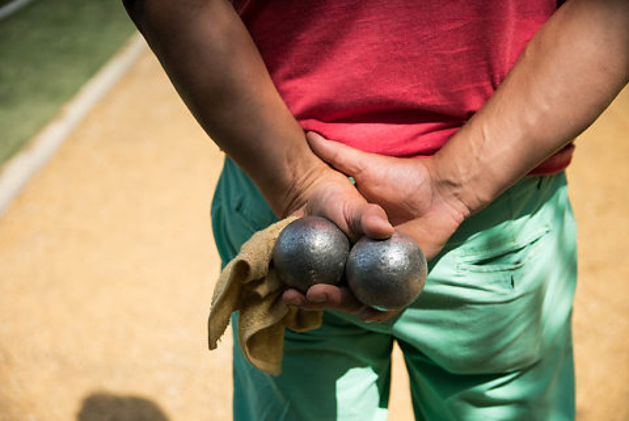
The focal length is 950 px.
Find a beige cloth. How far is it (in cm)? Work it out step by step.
Pixel: (257, 303)
Opposite edges: (252, 236), (264, 370)
Size in the image = √((264 − 252)² + (370 − 236)²) = 135 px
Actual size ≈ 13.1 cm
Depth = focal length × actual size ÷ size in the image = 950 × 13.1 ÷ 135 = 92.2 cm
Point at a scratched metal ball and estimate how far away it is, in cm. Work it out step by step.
Pixel: (387, 272)
Opposite edges: (346, 272), (426, 270)
Size in the image = √((426 − 346)² + (272 − 270)²) = 80 px
Actual size ≈ 7.4 cm
Depth = focal length × actual size ÷ size in the image = 950 × 7.4 ÷ 80 = 87.9 cm
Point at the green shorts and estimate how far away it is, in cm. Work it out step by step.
Pixel: (440, 333)
Opposite edges: (233, 352), (571, 302)
Size in the image = √((571 − 233)² + (352 − 302)²) = 342 px
Actual size ≈ 35.7 cm
Depth = focal length × actual size ÷ size in the image = 950 × 35.7 ÷ 342 = 99.2 cm
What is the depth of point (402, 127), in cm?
94.5
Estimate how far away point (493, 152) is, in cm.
91.6
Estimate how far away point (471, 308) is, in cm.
96.3
